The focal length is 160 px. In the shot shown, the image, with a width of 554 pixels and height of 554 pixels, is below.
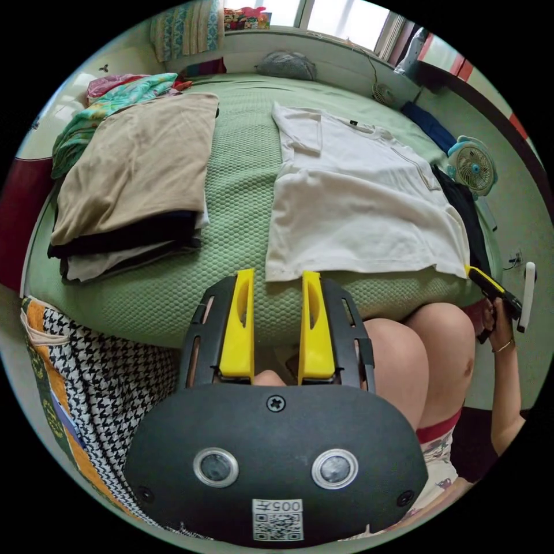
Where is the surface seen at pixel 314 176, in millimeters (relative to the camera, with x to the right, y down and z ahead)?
(50, -154, 206)

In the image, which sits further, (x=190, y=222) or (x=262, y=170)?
(x=262, y=170)

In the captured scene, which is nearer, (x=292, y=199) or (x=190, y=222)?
(x=190, y=222)

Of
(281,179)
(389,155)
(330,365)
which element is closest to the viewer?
(330,365)

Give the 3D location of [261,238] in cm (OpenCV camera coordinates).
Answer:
(-2.4, -5.4, 20.0)

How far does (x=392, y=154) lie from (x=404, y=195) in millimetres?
190

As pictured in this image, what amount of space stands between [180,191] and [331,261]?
0.675 feet

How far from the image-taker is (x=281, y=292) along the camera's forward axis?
19.8 cm

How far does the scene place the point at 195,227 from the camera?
0.171m

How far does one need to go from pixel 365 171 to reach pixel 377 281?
0.218 metres

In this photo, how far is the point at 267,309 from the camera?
7.69 inches

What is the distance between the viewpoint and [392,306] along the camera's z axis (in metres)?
0.216

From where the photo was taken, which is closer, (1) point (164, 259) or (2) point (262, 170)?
(1) point (164, 259)

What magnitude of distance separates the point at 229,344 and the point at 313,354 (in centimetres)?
4.0

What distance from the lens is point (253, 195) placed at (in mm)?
209

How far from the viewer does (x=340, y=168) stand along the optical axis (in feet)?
0.786

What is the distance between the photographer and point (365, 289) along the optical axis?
0.682 ft

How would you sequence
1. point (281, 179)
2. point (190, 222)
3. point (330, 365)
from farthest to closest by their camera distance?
point (281, 179), point (190, 222), point (330, 365)

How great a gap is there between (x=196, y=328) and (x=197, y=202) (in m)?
0.147

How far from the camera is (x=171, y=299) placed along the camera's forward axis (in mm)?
173

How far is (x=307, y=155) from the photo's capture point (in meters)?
0.237

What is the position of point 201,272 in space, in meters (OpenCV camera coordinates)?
(-0.096, -0.011, 0.182)
